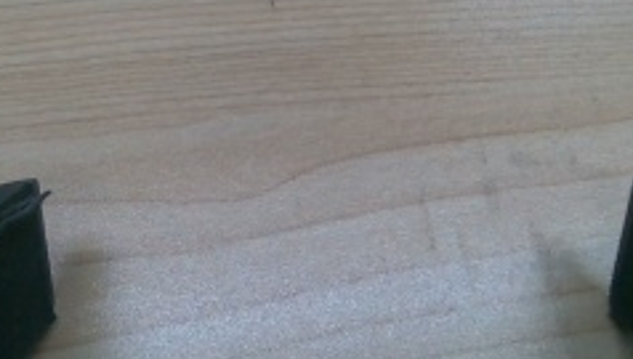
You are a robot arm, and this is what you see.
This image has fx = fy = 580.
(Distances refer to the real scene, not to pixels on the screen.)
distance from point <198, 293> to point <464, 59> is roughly 7 cm
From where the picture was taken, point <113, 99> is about 11 cm away.
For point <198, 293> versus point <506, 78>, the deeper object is point <506, 78>.
